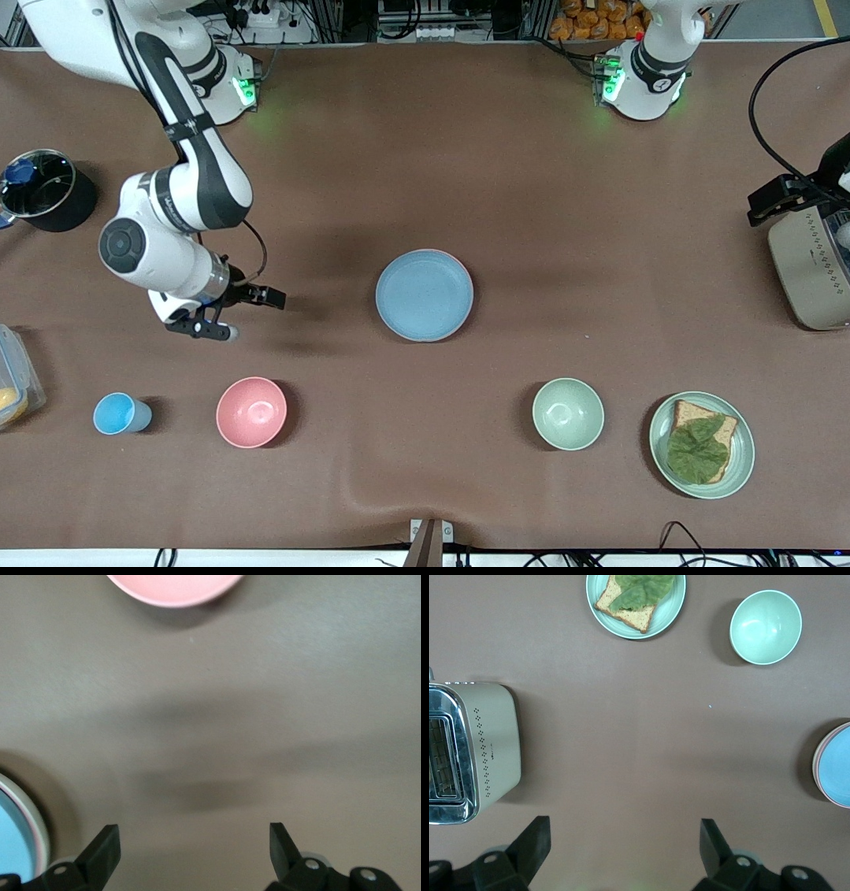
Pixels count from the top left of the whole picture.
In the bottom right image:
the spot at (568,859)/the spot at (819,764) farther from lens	The spot at (568,859)
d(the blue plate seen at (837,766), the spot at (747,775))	18.8 centimetres
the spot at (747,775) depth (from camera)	59.8 centimetres
